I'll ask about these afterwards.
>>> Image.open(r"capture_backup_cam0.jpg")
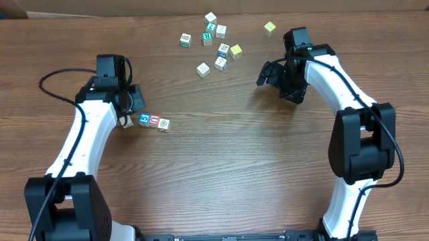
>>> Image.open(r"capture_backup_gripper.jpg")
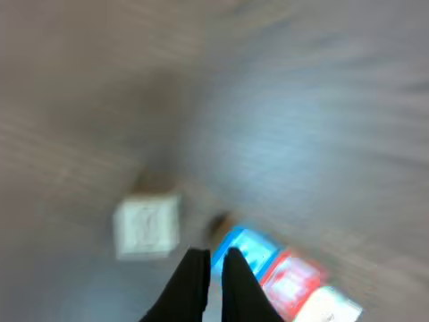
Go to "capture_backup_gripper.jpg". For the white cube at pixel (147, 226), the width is 4.3 centimeters.
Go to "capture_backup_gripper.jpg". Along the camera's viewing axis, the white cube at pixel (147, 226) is 18.8 centimeters out.
